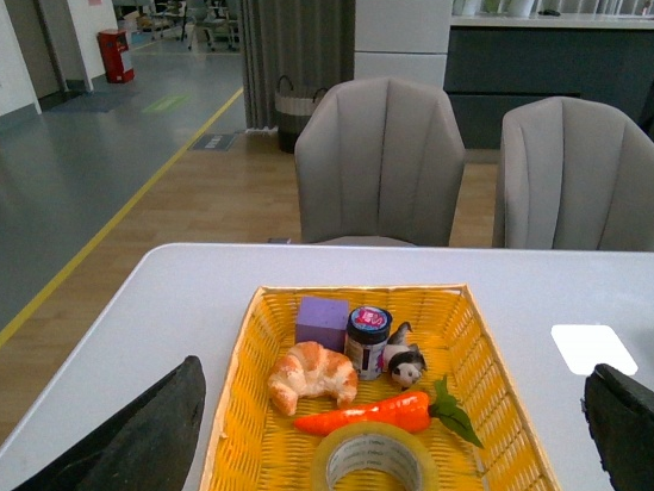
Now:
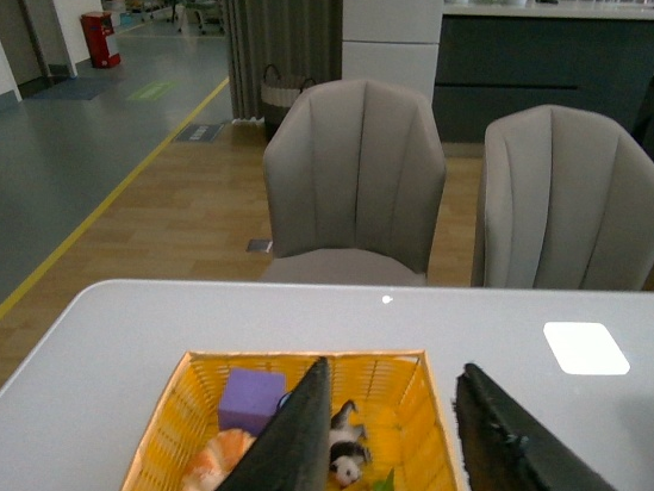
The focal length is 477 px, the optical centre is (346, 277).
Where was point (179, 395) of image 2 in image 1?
[257, 318]
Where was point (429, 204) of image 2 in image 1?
[449, 188]
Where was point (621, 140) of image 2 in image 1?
[627, 126]
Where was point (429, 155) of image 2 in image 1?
[449, 142]
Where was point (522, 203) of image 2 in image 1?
[537, 184]
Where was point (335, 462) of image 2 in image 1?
[398, 367]
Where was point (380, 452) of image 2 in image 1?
[432, 365]
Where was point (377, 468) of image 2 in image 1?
[430, 377]
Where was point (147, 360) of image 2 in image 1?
[215, 304]
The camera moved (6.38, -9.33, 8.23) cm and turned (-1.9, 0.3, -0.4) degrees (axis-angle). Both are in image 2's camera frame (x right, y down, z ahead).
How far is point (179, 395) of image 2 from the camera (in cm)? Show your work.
In image 1: (257, 318)
Lens distortion: small
Without the rotation = (257, 318) rotated by (1.9, -0.3, 0.4) degrees = (254, 302)
Parallax in y = 302 − 395 = -93 px
Pixels from centre = 302 − 277 = 25 px
Depth = (focal length × move down − pixels from centre × move ahead) ÷ parallax = (477 × (-9.33) − 25 × 8.23) ÷ (-93) = (-4450.41 − 205.75) ÷ (-93) = -4656.16 ÷ (-93) = 50.1 cm
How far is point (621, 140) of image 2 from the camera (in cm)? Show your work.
In image 1: (627, 126)
Lens distortion: small
Without the rotation = (627, 126) rotated by (1.9, -0.3, 0.4) degrees = (628, 111)
Parallax in y = 111 − 140 = -29 px
Pixels from centre = 111 − 277 = -166 px
Depth = (focal length × move down − pixels from centre × move ahead) ÷ parallax = (477 × (-9.33) − (-166) × 8.23) ÷ (-29) = (-4450.41 − (-1366.18)) ÷ (-29) = -3084.23 ÷ (-29) = 106.4 cm
